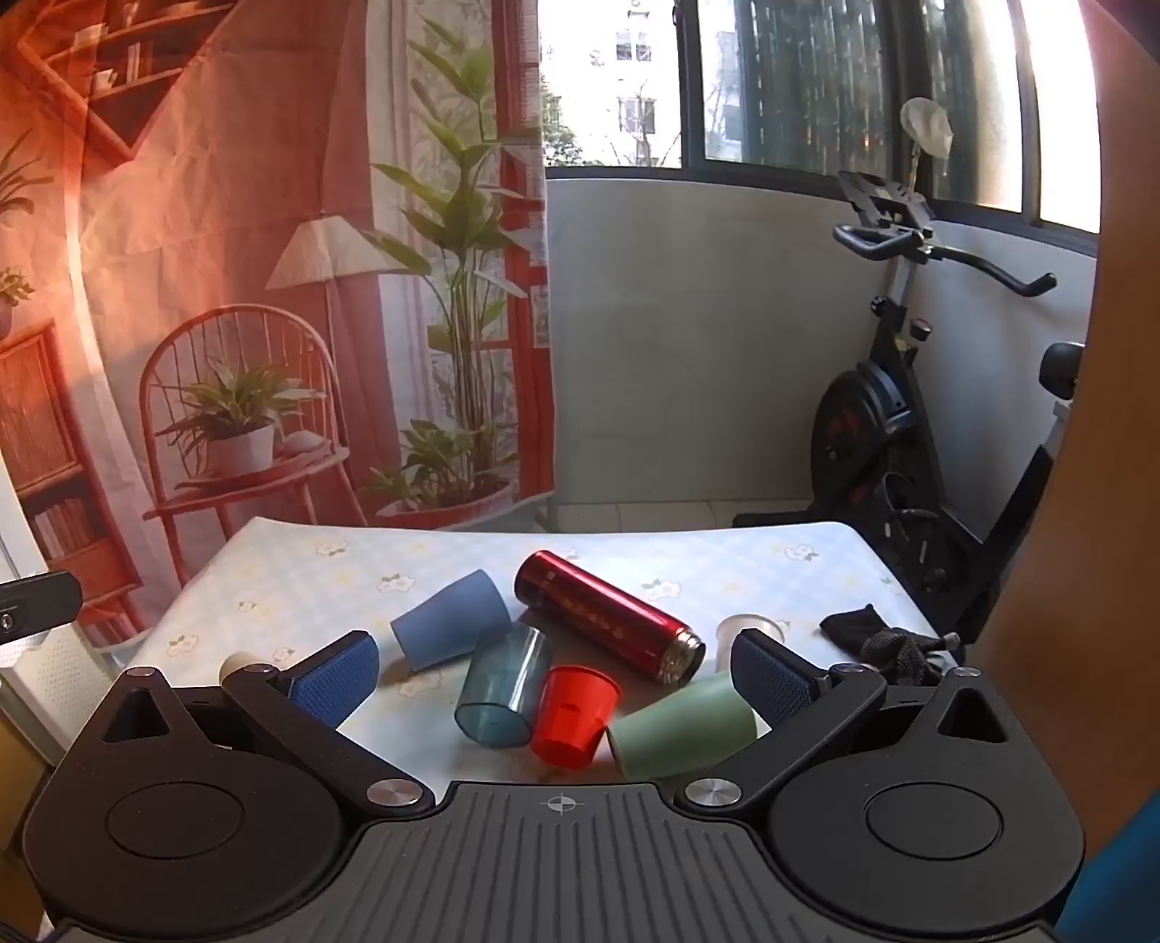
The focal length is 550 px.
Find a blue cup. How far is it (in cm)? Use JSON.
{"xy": [444, 627], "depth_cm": 48.9}
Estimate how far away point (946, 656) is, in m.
0.45
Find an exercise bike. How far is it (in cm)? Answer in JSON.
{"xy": [863, 437], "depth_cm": 117.9}
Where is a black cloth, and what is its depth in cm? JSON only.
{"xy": [860, 633], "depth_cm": 49.2}
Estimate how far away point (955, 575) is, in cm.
85.1
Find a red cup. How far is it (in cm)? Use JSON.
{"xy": [578, 705], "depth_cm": 39.9}
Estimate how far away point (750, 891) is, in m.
0.04
